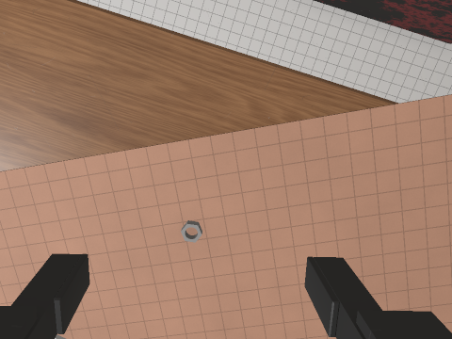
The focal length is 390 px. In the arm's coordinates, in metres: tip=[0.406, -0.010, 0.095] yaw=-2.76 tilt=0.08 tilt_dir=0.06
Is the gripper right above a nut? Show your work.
Nut: pixel (189, 236)
Where the gripper would land: (210, 192)
Gap right in the image ≈ -0.014 m
Gap up in the image ≈ -0.031 m
Image right, in the arm's axes = (cos(yaw), sin(yaw)) = (cos(-2.76), sin(-2.76)) = (-0.928, -0.372)
Image up, in the arm's axes = (-sin(yaw), cos(yaw)) = (0.372, -0.928)
Move = gap right · image right + gap up · image up = -0.014 · (-0.928, -0.372) + (-0.031) · (0.372, -0.928) = (0.001, 0.034) m
Goal = tip + move = (0.406, -0.010) + (0.001, 0.034) = (0.407, 0.024) m
Length of the move = √(0.001² + 0.034²) = 0.034 m
Lined up (within 0.02 m)? 0.034 ≥ 0.02, so no
